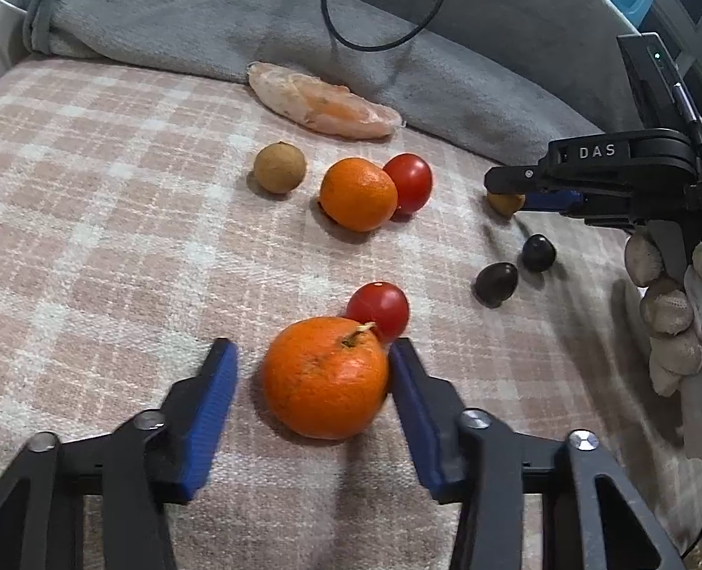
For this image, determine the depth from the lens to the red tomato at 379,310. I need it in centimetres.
14 centimetres
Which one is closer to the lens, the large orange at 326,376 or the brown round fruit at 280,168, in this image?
the large orange
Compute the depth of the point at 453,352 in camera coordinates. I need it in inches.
7 inches
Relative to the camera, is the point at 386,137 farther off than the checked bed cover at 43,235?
yes
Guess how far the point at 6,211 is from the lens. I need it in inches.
4 inches
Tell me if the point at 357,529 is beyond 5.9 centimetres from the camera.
yes
